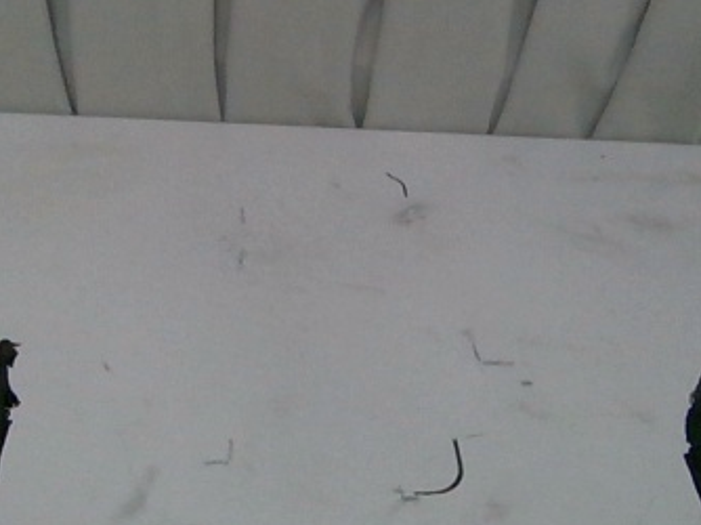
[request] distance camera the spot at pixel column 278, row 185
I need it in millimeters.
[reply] 620 mm
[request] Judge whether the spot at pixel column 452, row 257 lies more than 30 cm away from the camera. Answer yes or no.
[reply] yes
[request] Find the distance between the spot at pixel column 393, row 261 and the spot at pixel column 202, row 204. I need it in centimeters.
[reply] 14.2 cm
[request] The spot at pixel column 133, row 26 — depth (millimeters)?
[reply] 613 mm
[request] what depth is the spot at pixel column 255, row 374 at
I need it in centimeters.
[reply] 46.4 cm
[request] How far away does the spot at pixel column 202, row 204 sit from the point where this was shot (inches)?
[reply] 23.2 in
